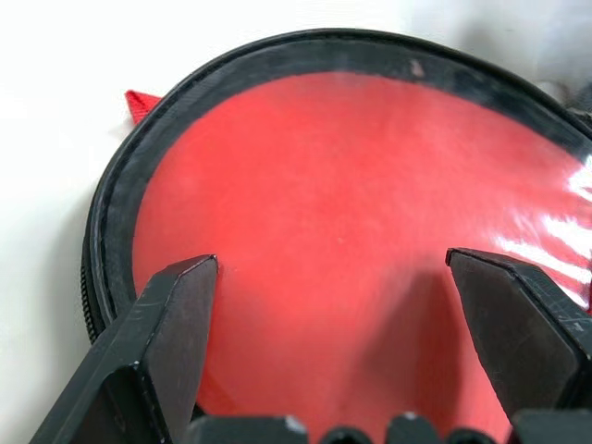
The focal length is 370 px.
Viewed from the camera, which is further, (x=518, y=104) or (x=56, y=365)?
(x=518, y=104)

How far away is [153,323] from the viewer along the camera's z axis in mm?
65

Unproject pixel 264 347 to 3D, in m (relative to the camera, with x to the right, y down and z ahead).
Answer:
(-0.009, 0.034, 0.099)

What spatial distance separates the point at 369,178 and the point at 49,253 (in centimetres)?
11.6

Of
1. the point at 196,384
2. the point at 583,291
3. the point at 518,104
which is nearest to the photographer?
the point at 196,384

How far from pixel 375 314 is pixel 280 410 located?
1.44 inches

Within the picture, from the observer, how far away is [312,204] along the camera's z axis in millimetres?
123

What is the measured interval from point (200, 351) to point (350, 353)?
0.041m

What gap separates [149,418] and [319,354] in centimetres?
4.9

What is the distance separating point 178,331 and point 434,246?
8.4 centimetres

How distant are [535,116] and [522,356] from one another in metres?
0.135

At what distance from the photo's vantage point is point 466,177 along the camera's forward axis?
13.8cm

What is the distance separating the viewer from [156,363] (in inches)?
2.45

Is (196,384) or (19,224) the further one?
(19,224)

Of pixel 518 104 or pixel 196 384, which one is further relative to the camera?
pixel 518 104

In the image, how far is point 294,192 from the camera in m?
0.125

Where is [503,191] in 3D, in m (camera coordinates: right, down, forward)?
(0.078, -0.012, 0.136)

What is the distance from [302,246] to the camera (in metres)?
0.114

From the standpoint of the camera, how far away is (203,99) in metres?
0.140

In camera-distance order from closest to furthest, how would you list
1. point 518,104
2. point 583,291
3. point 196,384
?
point 196,384
point 583,291
point 518,104

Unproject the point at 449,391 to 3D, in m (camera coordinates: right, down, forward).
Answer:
(0.041, 0.045, 0.097)

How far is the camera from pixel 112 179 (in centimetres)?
11.4

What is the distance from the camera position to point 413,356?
101mm
